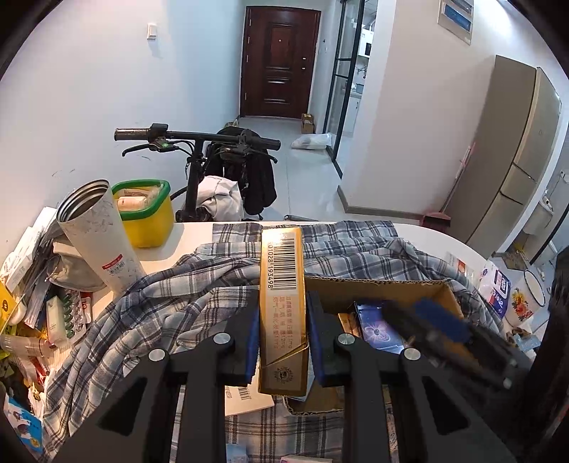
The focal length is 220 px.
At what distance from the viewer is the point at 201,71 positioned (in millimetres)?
1292

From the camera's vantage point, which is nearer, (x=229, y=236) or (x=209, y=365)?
(x=209, y=365)

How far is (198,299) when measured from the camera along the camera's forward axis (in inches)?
10.37

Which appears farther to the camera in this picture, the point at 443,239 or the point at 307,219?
the point at 307,219

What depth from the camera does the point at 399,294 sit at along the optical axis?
0.231 metres

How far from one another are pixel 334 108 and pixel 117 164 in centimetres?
243.1

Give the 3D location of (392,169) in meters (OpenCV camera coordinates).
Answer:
(0.781, -0.511, 1.384)

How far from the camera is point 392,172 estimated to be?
1402 millimetres

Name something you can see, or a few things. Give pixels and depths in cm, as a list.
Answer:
- gold box (283,303): 10.3 cm
- open cardboard box (373,285): 22.0 cm
- white table (178,239): 36.4 cm
- tall metal-rimmed cup (100,235): 18.3 cm
- bicycle (199,142): 53.0 cm
- plaid shirt (160,303): 25.4 cm

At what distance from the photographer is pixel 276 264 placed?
0.112m

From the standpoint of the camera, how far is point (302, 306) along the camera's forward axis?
10.2 centimetres

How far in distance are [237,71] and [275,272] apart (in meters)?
3.654

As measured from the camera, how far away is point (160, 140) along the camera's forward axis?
0.447 metres

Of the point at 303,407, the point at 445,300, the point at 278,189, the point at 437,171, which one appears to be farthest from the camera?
the point at 278,189

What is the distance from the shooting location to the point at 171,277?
0.900ft

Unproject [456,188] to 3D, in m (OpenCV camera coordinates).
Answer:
(1.444, -0.435, 1.371)

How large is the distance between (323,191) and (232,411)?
186.6cm

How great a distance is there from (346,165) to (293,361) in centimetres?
177.7
